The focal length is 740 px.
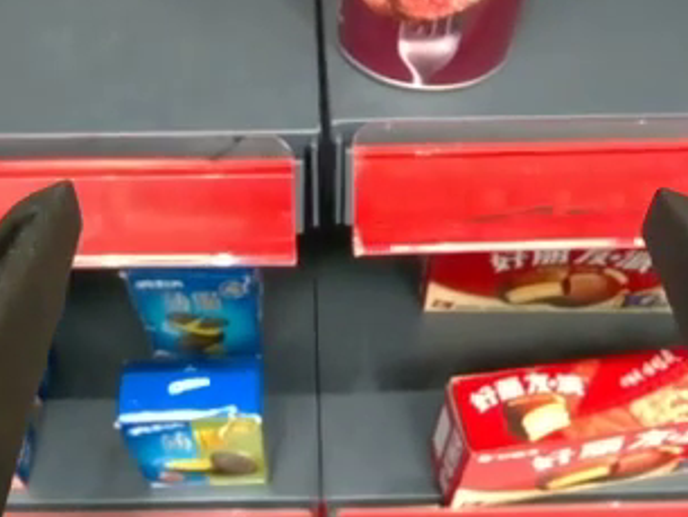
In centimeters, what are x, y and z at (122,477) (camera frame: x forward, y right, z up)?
(57.9, -17.4, -17.2)

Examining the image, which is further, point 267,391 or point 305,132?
point 267,391

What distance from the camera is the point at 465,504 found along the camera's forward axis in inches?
22.72

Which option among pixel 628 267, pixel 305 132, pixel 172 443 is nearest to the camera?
pixel 305 132

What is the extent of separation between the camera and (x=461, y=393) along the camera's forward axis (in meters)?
0.528

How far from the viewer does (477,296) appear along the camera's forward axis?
674mm

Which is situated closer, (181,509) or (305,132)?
(305,132)

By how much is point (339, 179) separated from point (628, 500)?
1.499 ft

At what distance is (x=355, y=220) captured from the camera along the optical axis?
262 millimetres

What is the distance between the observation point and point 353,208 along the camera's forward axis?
0.851 ft

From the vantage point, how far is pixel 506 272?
2.114 ft

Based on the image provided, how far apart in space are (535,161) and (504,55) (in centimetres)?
4.3

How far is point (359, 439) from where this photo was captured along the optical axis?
24.18 inches

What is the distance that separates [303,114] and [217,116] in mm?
30

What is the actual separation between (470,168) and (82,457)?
46.1 cm

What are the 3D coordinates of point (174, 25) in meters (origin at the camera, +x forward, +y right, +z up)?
(0.281, -0.066, 0.090)

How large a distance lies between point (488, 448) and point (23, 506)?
357mm

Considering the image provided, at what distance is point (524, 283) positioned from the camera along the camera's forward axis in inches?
25.96

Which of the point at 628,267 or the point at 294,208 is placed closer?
the point at 294,208

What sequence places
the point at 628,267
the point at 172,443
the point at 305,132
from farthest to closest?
the point at 628,267 → the point at 172,443 → the point at 305,132

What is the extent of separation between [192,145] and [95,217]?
1.66 inches

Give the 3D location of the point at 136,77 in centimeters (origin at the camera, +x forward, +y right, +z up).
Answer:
(26.6, -7.6, 6.6)

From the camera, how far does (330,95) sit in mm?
262
